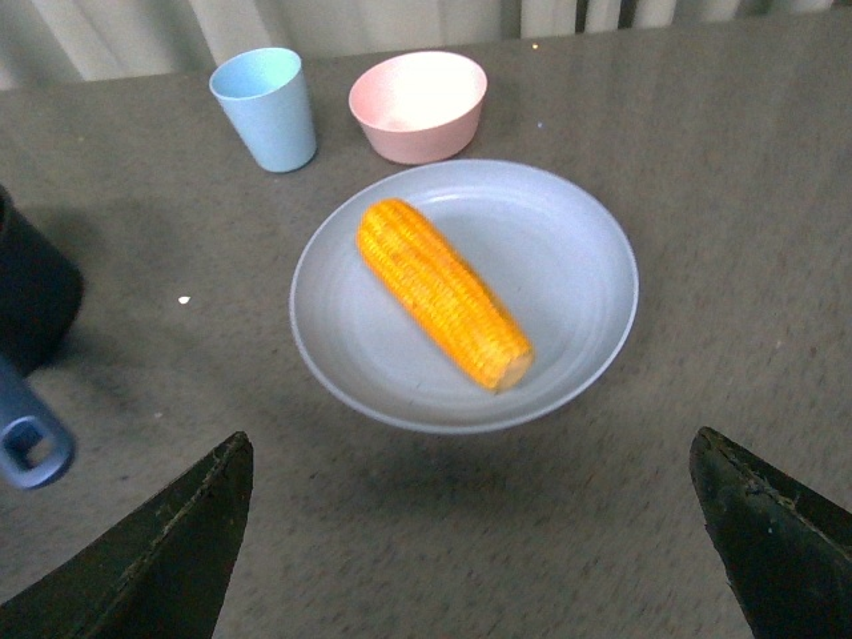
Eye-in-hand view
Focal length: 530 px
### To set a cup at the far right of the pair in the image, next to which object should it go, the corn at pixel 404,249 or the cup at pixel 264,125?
The corn.

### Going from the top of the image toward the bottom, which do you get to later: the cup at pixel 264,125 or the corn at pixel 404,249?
The corn.

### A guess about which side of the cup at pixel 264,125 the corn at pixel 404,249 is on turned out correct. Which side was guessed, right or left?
Right.

